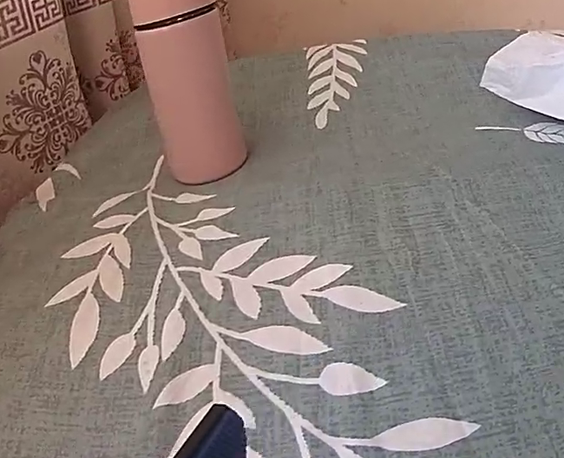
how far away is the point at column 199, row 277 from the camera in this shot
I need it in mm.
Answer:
Roughly 307 mm from the viewpoint.
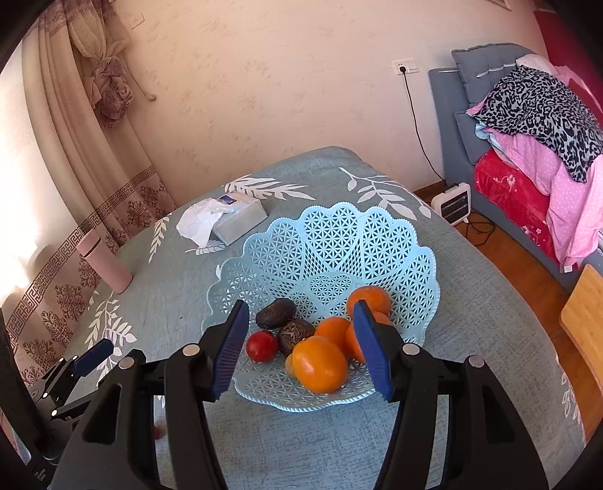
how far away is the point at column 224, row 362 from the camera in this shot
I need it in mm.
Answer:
Roughly 79 mm from the viewpoint.
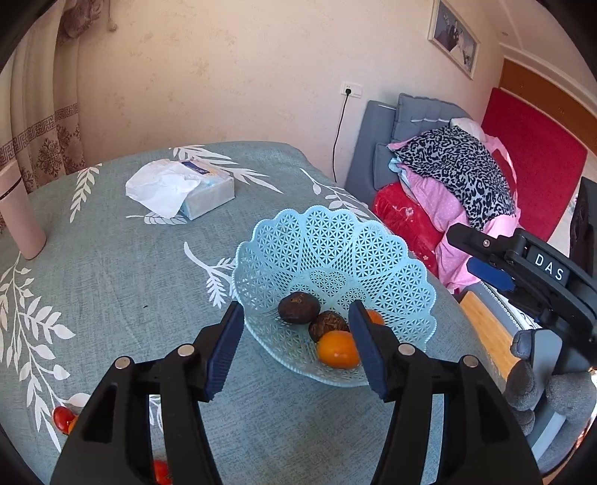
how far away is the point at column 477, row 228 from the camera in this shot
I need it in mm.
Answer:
Roughly 905 mm from the viewpoint.
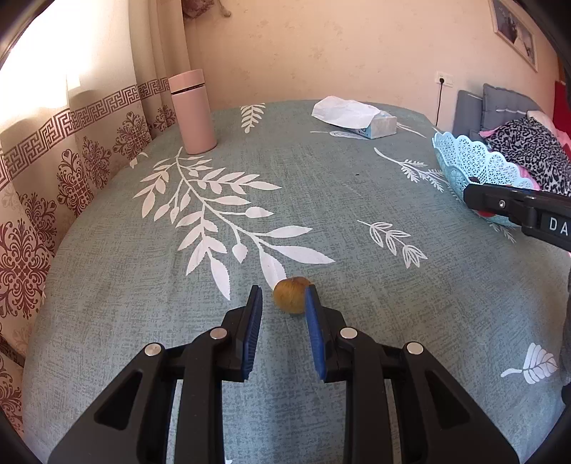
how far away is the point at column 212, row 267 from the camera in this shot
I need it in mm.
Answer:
Roughly 180 mm from the viewpoint.
